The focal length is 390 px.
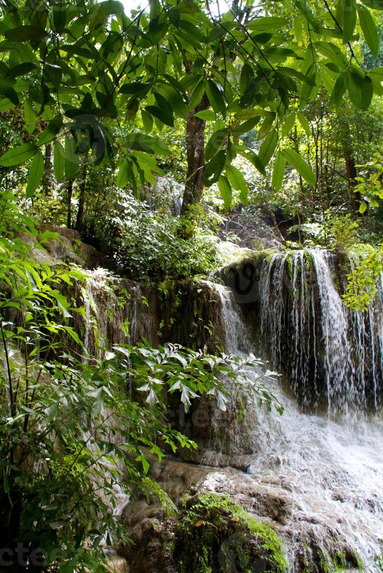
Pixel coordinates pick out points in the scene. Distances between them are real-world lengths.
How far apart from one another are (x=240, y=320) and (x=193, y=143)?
4.18 metres

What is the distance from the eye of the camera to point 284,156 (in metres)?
1.01

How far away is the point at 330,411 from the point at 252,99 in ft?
21.0

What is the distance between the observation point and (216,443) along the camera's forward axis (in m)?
5.43

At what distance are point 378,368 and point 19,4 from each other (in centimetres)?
717

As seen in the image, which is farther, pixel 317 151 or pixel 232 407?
pixel 317 151

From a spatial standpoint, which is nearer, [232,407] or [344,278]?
[232,407]

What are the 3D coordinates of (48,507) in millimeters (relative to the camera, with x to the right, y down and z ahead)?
(-579, 900, 1564)

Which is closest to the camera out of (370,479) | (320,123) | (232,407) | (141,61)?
(141,61)

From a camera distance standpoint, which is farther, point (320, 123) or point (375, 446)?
point (320, 123)

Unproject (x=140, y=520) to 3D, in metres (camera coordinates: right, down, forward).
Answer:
(-0.52, 2.38, 3.92)

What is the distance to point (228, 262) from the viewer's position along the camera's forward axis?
7.87 metres

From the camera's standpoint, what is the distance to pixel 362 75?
96cm

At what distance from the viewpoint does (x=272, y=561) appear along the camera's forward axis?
334 cm

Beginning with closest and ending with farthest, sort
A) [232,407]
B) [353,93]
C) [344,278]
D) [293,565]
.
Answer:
[353,93] → [293,565] → [232,407] → [344,278]

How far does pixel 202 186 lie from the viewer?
8.46m

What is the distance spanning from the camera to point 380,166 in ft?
8.91

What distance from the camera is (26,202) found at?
6.58 meters

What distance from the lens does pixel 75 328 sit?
4832mm

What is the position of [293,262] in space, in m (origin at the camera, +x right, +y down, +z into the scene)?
(1.89, -0.44, 7.13)

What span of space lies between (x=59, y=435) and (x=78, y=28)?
1.51 meters

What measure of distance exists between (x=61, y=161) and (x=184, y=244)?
6.24 meters

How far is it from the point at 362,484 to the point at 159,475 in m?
2.44
